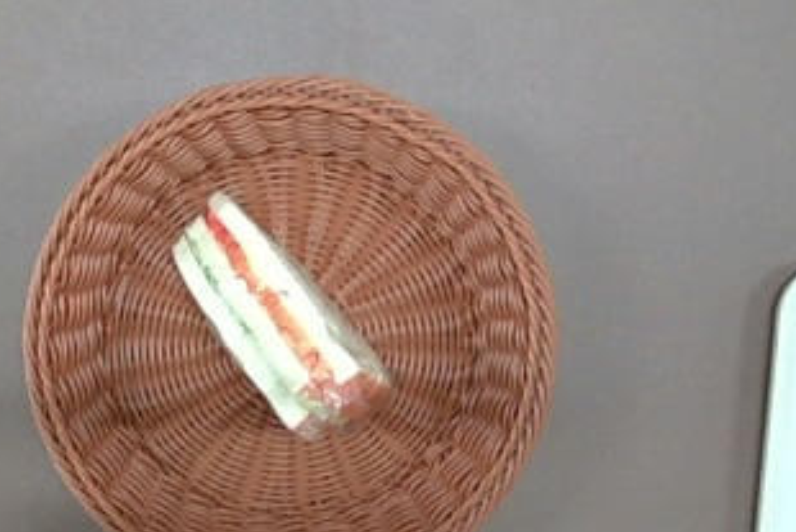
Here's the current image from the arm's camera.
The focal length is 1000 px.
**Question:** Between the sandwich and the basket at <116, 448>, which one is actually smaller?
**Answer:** sandwich

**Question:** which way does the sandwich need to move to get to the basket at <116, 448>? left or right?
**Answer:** left

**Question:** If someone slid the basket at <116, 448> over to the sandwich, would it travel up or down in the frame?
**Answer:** up

